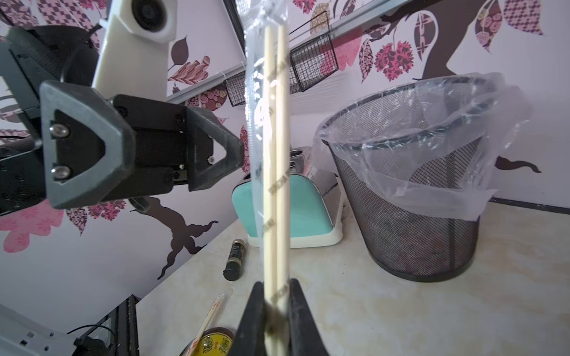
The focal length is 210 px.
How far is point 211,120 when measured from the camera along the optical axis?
0.156m

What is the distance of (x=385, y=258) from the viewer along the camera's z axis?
396mm

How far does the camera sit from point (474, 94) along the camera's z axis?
31.4cm

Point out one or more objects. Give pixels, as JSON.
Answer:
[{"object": "long clear-whitish plastic sleeve", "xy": [256, 123]}]

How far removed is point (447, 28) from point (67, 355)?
0.847 meters

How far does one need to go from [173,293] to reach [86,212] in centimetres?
32.1

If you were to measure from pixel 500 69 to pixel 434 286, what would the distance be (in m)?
0.383

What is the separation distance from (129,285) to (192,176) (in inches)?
27.73

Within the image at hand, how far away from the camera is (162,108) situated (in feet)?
0.517

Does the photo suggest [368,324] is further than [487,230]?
No

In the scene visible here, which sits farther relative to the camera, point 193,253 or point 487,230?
point 193,253

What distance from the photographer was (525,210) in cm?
41.8

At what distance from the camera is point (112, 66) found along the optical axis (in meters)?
0.138

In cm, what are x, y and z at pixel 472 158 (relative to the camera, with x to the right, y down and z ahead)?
(21.6, -2.1, 25.0)

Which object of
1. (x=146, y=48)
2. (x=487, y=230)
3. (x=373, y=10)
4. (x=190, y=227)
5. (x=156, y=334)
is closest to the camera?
(x=146, y=48)

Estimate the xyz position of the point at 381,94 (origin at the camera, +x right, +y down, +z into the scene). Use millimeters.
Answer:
(196, -159, 433)

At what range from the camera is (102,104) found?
10.4 centimetres

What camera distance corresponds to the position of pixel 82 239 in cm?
56.6
